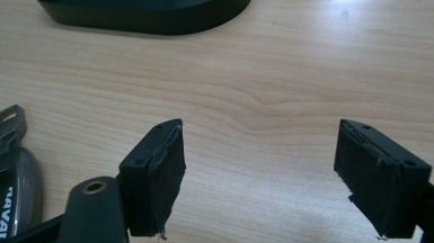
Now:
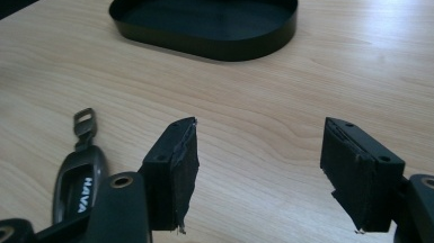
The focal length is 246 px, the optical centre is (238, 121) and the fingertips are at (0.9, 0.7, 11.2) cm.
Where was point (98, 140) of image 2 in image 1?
[27, 141]
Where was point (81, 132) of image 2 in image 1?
[4, 133]
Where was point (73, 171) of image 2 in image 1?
out of view
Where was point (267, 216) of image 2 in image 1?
[237, 198]
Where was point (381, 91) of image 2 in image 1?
[349, 46]
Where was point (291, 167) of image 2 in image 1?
[259, 138]
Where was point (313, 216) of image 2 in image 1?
[290, 189]
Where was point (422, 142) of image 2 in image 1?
[398, 92]
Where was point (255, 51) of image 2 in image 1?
[210, 19]
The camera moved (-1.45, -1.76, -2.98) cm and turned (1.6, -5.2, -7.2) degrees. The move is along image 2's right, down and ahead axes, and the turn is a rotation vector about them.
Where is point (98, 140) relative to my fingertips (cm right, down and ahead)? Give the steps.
In image 1: (27, 141)
Lens distortion: small
Corrected for the turn = (27, 141) rotated by (-1.6, 5.2, 7.2) degrees = (62, 123)
Parallax in x = 62 - 98 = -36 px
Pixels from centre = 62 - 238 = -176 px
Depth = (focal length * move right - pixels from centre * move ahead) / parallax = (246 * (-1.45) - (-176) * (-2.98)) / (-36) = (-356.7 - 524.48) / (-36) = -881.18 / (-36) = 24.5 cm
Right of the camera ~ -14.1 cm
Down from the camera ~ 2.0 cm
From the fingertips = (right, down, depth) - fingertips = (-14.1, 2.0, 24.5) - (0.9, 0.7, 11.2) = (-15.0, 1.3, 13.3) cm
Would closing now pinch that exact spot? no
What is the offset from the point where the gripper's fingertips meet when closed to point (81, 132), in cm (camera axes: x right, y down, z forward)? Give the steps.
In image 1: (4, 133)
Lens distortion: small
Corrected for the turn = (4, 133) rotated by (-1.6, 5.2, 7.2) degrees = (43, 113)
Parallax in x = 43 - 81 = -38 px
Pixels from centre = 43 - 238 = -195 px
Depth = (focal length * move right - pixels from centre * move ahead) / parallax = (246 * (-1.45) - (-195) * (-2.98)) / (-38) = (-356.7 - 581.1) / (-38) = -937.8 / (-38) = 24.7 cm
Right of the camera = (x - centre x) * depth / focal length = (81 - 238) * 24.7 / 246 = -15.8 cm
Down from the camera = (y - centre y) * depth / focal length = (132 - 121) * 24.7 / 246 = 1.1 cm
From the fingertips = (right, down, depth) - fingertips = (-15.8, 1.1, 24.7) - (0.9, 0.7, 11.2) = (-16.7, 0.4, 13.5) cm
Would closing now pinch that exact spot? no
